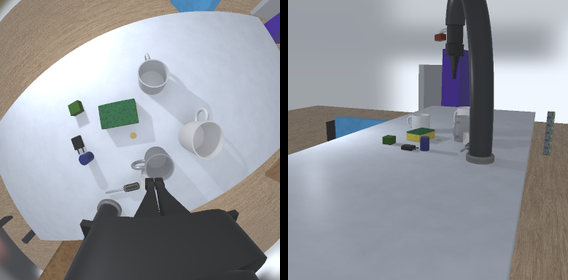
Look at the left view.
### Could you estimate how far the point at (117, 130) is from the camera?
15.1 in

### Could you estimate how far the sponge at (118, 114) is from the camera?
13.5 in

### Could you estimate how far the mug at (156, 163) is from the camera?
15.3 in

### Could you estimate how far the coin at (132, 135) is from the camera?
15.0 in

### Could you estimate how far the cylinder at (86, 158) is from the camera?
13.7 in

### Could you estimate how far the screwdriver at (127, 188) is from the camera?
15.0 in

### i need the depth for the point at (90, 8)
34.2 in

